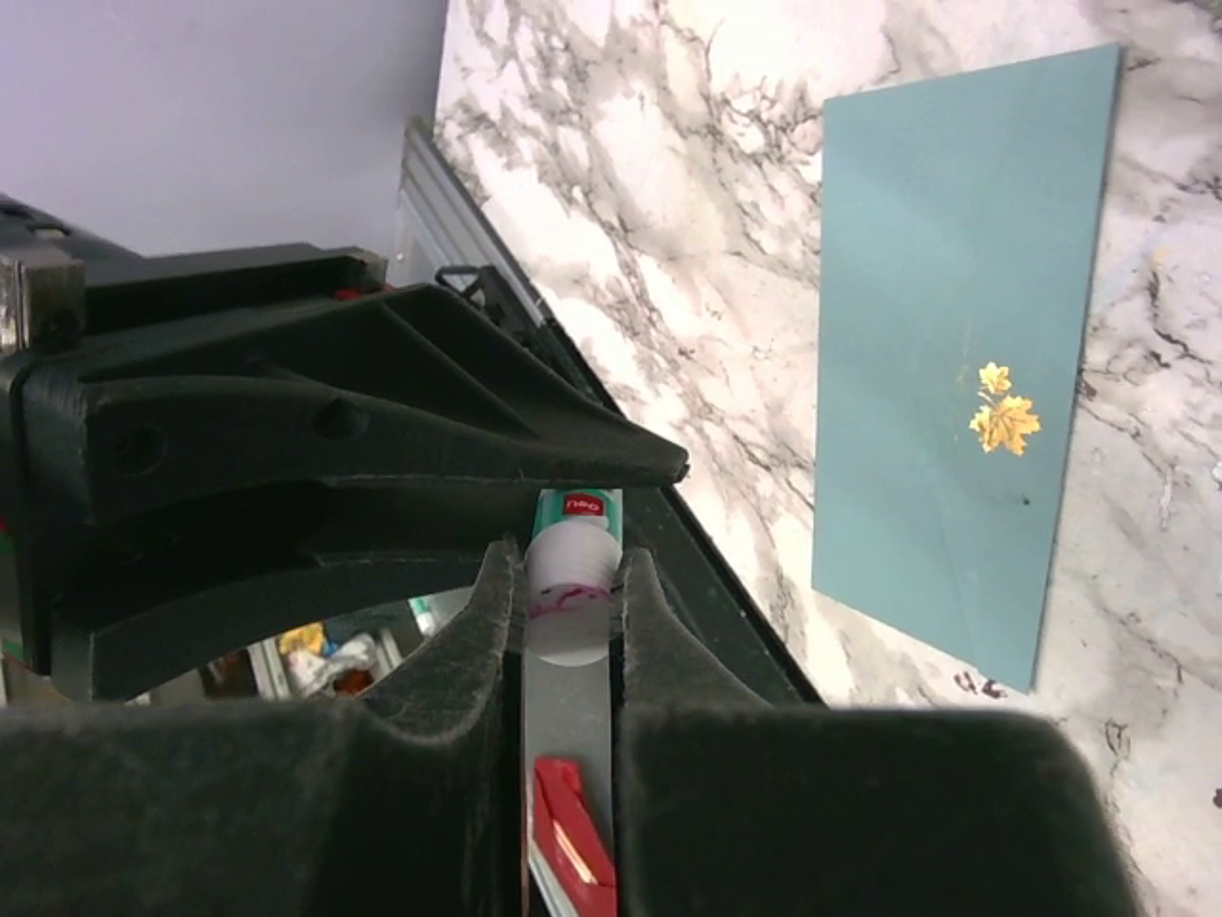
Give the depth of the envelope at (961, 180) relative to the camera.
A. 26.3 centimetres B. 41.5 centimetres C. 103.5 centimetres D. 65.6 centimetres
A

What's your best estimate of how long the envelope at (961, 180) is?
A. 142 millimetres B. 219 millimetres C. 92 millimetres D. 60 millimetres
B

